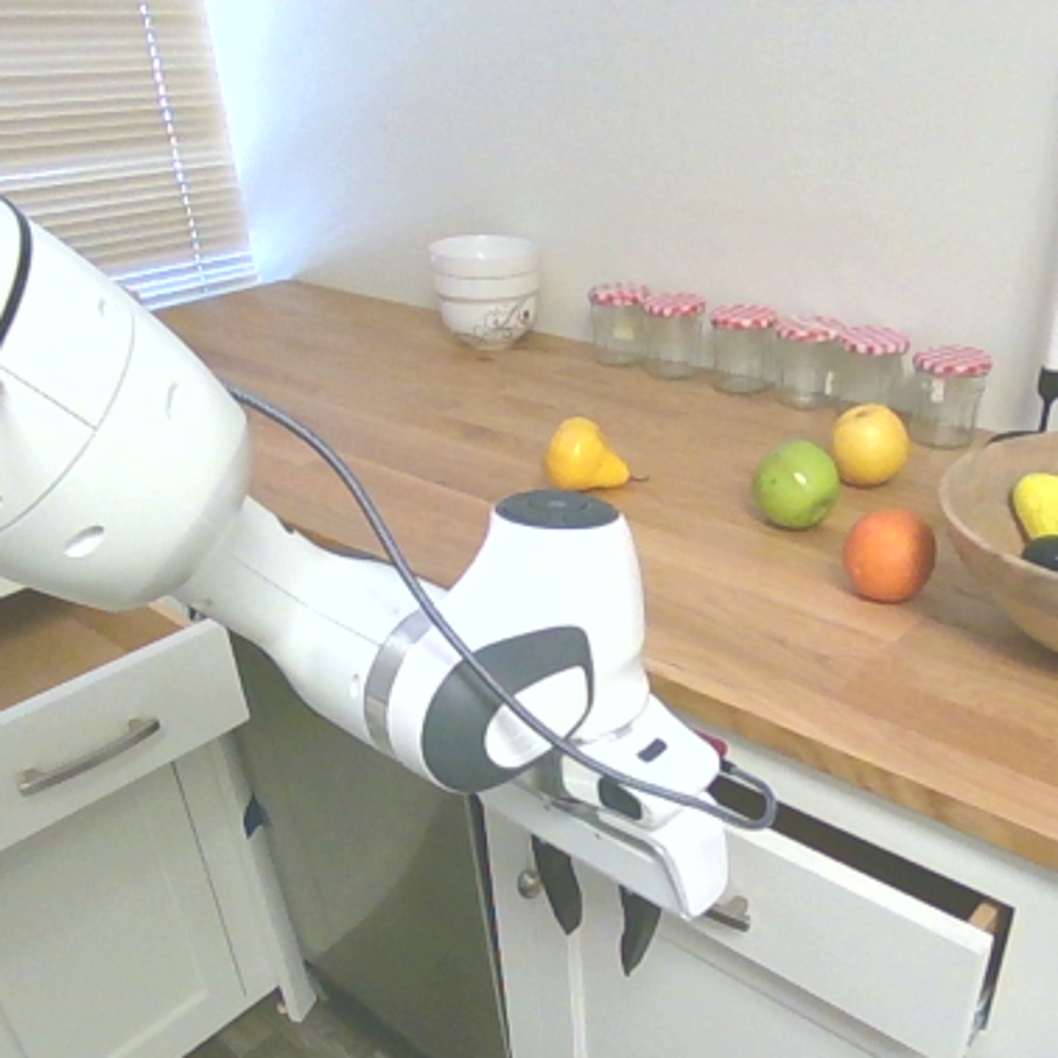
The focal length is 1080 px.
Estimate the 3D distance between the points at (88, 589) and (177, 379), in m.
0.078
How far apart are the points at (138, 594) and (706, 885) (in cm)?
37.9
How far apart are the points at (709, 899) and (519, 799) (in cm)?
15.5
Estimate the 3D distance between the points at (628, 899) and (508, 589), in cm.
25.6
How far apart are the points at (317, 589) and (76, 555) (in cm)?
22.5
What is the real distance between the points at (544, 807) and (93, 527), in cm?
40.8
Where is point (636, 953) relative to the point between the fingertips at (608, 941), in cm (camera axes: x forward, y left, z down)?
-3.4, -2.0, -0.1
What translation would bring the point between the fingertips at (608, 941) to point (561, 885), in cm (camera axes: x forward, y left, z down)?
-1.2, 3.4, -4.3
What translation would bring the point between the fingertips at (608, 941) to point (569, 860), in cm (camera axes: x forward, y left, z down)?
-2.6, 2.7, -6.3
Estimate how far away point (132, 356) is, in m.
0.349
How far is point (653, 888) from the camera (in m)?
0.664
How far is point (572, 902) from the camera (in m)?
0.768
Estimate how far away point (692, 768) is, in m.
0.628
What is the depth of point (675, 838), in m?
0.622
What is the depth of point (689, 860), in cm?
62.9
